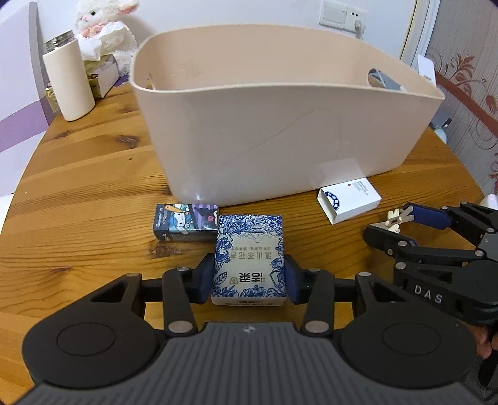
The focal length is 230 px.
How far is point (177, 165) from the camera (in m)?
0.145
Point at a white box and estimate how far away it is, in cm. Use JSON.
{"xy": [346, 200], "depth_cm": 19.6}
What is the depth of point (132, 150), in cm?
24.5
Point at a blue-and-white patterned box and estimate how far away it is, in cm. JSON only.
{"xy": [249, 276], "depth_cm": 13.0}
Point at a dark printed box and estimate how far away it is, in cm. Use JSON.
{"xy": [177, 222], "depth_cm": 16.4}
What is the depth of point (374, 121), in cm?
14.7
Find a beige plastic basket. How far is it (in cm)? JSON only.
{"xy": [251, 113], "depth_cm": 11.7}
